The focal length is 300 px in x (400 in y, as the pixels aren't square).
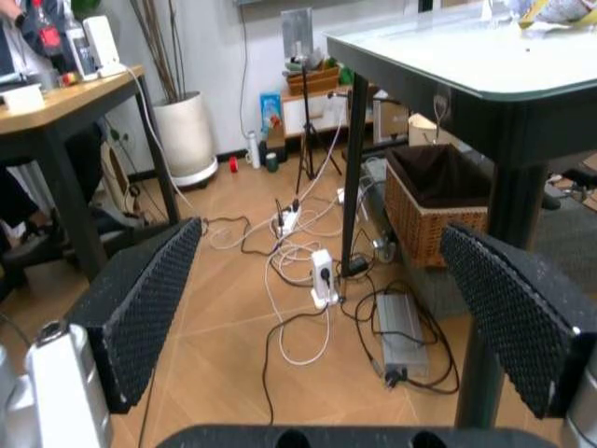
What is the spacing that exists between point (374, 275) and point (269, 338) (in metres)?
0.508

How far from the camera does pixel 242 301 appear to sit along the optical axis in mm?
1341

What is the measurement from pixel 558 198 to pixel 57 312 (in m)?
2.394

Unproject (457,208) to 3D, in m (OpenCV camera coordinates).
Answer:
(0.536, -0.039, 1.021)

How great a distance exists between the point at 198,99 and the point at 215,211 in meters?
0.657

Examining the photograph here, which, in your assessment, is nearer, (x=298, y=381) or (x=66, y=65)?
(x=298, y=381)

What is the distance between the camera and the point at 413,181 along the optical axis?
4.595ft

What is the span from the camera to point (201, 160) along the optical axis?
2269 mm

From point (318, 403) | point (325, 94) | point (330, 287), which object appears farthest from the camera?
point (325, 94)

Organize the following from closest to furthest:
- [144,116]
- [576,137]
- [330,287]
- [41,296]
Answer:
[576,137], [330,287], [144,116], [41,296]

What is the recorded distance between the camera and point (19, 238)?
5.336 ft

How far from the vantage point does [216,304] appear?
1.352 meters

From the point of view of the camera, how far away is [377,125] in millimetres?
2194

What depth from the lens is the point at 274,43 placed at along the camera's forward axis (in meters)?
2.414

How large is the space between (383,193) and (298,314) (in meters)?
0.672

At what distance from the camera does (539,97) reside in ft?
0.711

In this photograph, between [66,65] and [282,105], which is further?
[282,105]

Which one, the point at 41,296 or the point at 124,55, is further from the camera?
the point at 124,55

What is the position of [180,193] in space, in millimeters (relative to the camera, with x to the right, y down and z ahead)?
(-892, -172, 2291)

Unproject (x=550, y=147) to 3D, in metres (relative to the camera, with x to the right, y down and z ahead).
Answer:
(0.197, -0.045, 0.236)

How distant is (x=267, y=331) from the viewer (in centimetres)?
119.5

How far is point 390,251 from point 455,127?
1122 mm

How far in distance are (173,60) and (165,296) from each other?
2.553 meters
